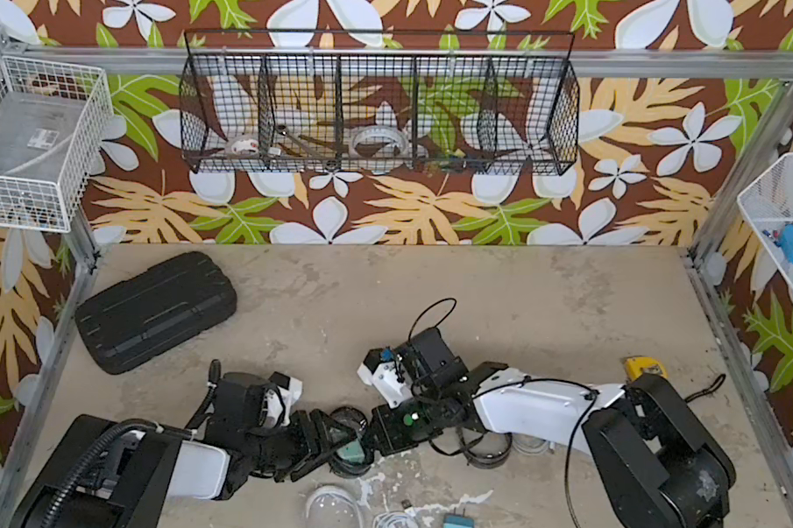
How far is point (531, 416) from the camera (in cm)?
64.7
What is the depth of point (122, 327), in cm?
103.9
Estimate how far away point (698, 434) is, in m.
0.567
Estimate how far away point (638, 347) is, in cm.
110.2
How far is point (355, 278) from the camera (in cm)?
119.8
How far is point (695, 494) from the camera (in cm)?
54.3
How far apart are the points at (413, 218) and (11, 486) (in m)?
0.811
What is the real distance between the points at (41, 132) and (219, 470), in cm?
53.8
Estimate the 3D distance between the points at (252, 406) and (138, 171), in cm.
55.2
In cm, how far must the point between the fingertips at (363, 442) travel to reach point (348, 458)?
4.2
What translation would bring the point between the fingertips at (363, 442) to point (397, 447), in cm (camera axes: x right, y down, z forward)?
4.6, -1.3, -9.7
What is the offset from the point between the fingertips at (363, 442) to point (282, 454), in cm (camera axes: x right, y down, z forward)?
-10.7, -0.7, -10.9
